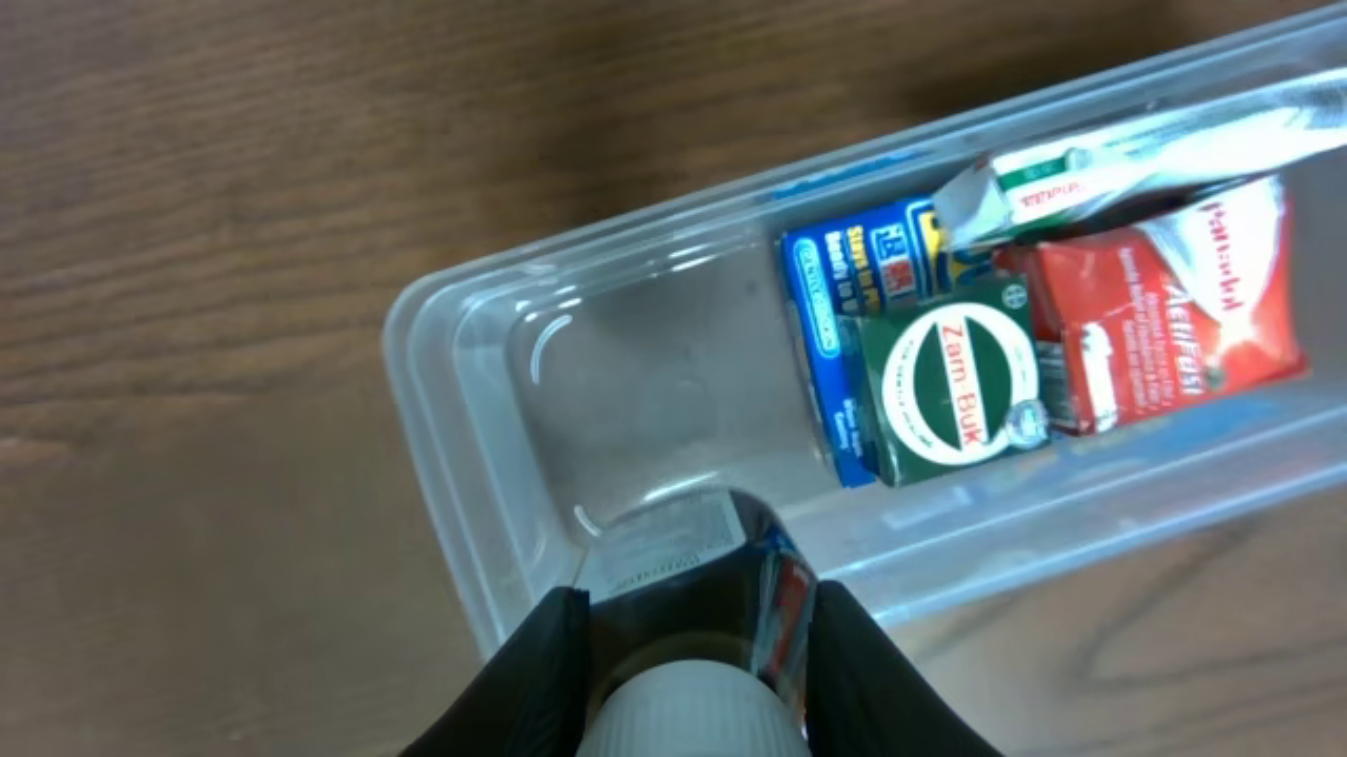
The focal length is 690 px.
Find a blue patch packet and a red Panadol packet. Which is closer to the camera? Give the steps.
Blue patch packet: pixel (868, 263), depth ≈ 25.5 cm
Red Panadol packet: pixel (1162, 293), depth ≈ 22.3 cm
Depths: 22.3 < 25.5
Closer: red Panadol packet
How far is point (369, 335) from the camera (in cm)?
28.2
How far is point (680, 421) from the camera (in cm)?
28.8
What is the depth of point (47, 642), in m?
0.286
